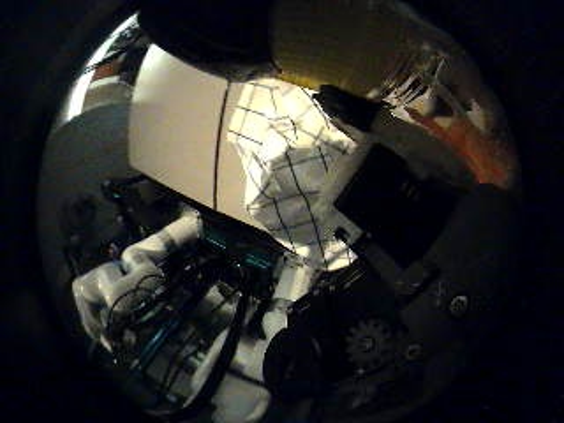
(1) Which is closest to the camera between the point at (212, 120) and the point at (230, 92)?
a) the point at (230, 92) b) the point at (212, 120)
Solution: a
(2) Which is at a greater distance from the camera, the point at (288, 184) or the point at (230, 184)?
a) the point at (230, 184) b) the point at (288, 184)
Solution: a
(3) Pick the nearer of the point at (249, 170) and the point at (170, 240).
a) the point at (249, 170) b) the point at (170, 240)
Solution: a
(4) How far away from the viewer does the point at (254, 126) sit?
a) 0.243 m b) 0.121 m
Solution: a
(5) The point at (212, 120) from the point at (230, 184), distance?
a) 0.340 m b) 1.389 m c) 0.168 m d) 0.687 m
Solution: c
